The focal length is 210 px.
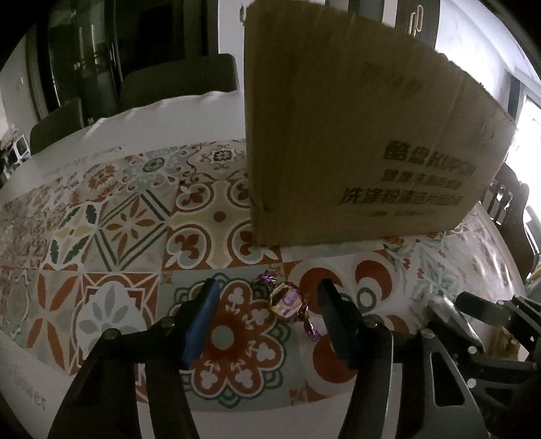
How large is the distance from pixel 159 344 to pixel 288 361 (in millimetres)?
77

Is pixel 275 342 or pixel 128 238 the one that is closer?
pixel 275 342

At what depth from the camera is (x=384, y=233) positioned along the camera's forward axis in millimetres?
154

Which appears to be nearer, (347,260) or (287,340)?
(287,340)

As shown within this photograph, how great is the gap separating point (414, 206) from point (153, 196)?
0.774 ft

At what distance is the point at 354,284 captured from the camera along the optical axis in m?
0.138

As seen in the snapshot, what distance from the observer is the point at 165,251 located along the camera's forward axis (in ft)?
0.491

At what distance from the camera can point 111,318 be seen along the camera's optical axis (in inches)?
4.33

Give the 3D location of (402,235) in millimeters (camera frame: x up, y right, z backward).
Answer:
(-5, 123, -161)

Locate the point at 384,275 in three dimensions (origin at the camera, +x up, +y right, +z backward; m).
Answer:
(-0.036, 0.092, -0.143)

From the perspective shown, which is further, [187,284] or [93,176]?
[93,176]

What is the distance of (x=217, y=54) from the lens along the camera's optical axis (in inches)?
16.12

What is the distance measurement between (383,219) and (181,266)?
15.4 centimetres

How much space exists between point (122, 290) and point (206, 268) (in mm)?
71

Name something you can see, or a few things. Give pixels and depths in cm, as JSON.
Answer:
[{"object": "candy", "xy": [287, 300], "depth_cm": 11.6}, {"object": "tiled-pattern cloth", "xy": [118, 219], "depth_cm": 16.8}, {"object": "tall cardboard box", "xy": [355, 135], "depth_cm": 8.1}]

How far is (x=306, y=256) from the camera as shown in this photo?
0.152 meters

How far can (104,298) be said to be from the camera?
11.9 cm

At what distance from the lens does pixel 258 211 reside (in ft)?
0.393
